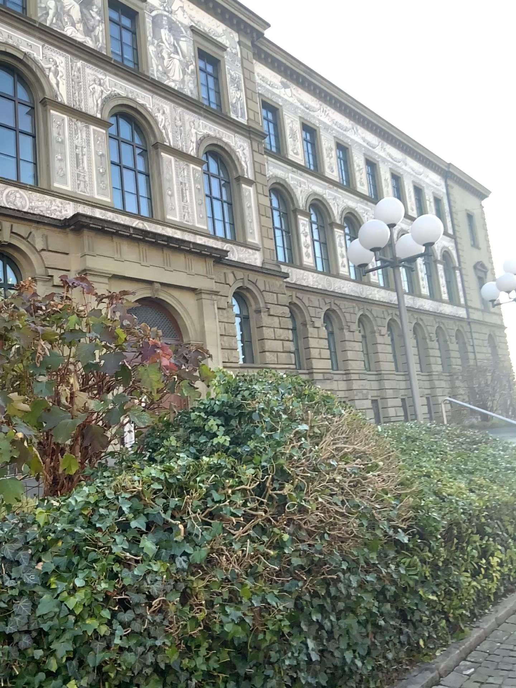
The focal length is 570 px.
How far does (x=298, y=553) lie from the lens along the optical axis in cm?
310

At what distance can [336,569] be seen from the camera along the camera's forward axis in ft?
10.7

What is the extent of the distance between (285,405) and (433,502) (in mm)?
1589

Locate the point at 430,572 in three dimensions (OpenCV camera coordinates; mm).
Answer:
(1242, 1692, 4098)

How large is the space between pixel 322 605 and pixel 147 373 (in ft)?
5.37

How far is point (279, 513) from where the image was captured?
10.5ft

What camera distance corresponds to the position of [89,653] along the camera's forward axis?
2084mm

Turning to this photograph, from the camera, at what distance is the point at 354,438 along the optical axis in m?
4.04

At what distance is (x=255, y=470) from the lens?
303cm

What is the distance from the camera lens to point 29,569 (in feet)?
7.10

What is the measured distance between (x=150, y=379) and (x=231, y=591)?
1.35 m

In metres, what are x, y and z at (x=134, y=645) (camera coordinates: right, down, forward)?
(-0.46, 1.17, 2.16)

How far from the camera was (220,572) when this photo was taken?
263cm

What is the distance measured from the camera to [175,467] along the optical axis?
8.98 ft

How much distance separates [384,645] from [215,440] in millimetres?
1647

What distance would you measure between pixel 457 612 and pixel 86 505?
2958 mm

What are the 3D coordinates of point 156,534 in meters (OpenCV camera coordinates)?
(-0.43, 0.85, 2.44)
